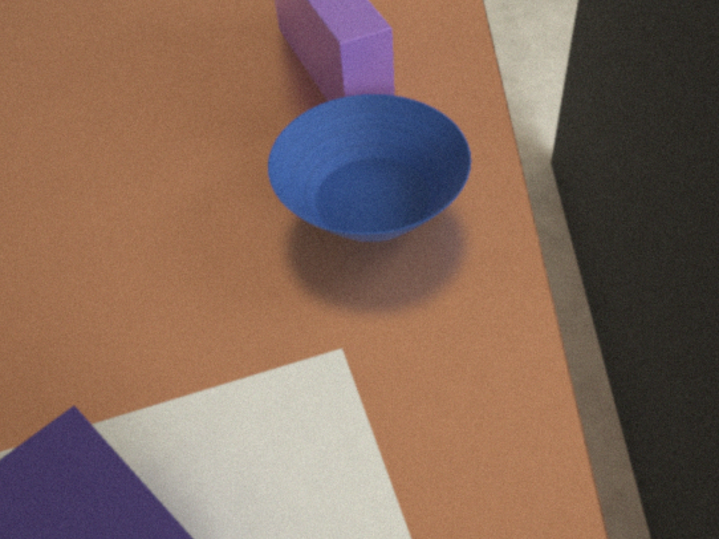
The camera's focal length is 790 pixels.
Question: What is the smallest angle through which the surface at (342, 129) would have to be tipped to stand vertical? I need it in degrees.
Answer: 36

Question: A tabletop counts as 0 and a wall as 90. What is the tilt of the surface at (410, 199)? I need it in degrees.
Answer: 0

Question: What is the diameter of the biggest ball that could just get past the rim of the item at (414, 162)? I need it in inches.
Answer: 5.6

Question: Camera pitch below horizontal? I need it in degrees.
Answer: 50

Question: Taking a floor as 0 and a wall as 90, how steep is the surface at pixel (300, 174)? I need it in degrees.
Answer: 53

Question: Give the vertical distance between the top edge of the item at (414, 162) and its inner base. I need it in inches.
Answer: 1.6

